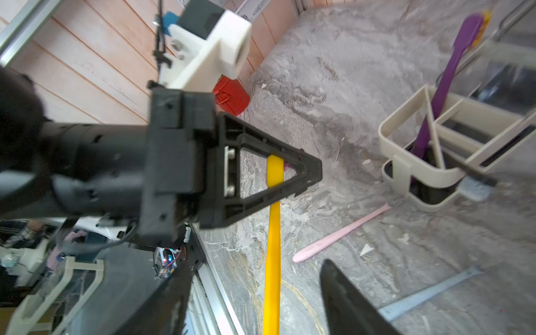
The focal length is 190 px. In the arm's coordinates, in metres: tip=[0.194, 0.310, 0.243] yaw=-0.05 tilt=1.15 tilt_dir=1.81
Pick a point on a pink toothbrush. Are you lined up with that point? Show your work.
Pink toothbrush: at (324, 242)
Going straight down, the gripper lands at: (347, 293)
Offset right in the image: about -0.017 m
Offset up in the image: about 0.063 m
Image right, in the arm's axes = (cos(yaw), sin(yaw)) = (cos(-0.05), sin(-0.05)) = (0.999, -0.050)
Image up, in the arm's axes = (-sin(yaw), cos(yaw)) = (0.050, 0.999)
Move = offset right * image right + offset up * image up = -0.017 * (0.999, -0.050) + 0.063 * (0.050, 0.999) = (-0.014, 0.064) m
Goal = tip + move = (0.194, 0.310) + (-0.014, 0.064) = (0.180, 0.374) m
Distance to move = sqrt((-0.014)^2 + 0.064^2) = 0.066 m
Lined up (within 0.02 m)? 0.066 >= 0.02, so no
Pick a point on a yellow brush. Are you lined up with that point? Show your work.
Yellow brush: at (276, 164)
Going straight down, the gripper lands at: (347, 293)
Offset right in the image: about 0.009 m (measured parallel to the ground, though from here the point appears left of the landing spot)
Offset up in the image: about 0.064 m
Image right, in the arm's axes = (cos(yaw), sin(yaw)) = (cos(-0.05), sin(-0.05)) = (0.999, -0.050)
Image up, in the arm's axes = (-sin(yaw), cos(yaw)) = (0.050, 0.999)
Move = offset right * image right + offset up * image up = 0.009 * (0.999, -0.050) + 0.064 * (0.050, 0.999) = (0.012, 0.063) m
Goal = tip + move = (0.194, 0.310) + (0.012, 0.063) = (0.206, 0.373) m
Distance to move = sqrt(0.012^2 + 0.063^2) = 0.064 m
Lined up (within 0.02 m)? 0.064 >= 0.02, so no
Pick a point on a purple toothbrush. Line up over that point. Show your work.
Purple toothbrush: at (469, 29)
Going straight down, the gripper lands at: (347, 293)
Offset right in the image: about 0.174 m
Offset up in the image: about 0.173 m
Image right, in the arm's axes = (cos(yaw), sin(yaw)) = (cos(-0.05), sin(-0.05)) = (0.999, -0.050)
Image up, in the arm's axes = (-sin(yaw), cos(yaw)) = (0.050, 0.999)
Move = offset right * image right + offset up * image up = 0.174 * (0.999, -0.050) + 0.173 * (0.050, 0.999) = (0.182, 0.164) m
Goal = tip + move = (0.194, 0.310) + (0.182, 0.164) = (0.376, 0.474) m
Distance to move = sqrt(0.182^2 + 0.164^2) = 0.245 m
Lined up to begin with (within 0.02 m)? 0.245 >= 0.02, so no
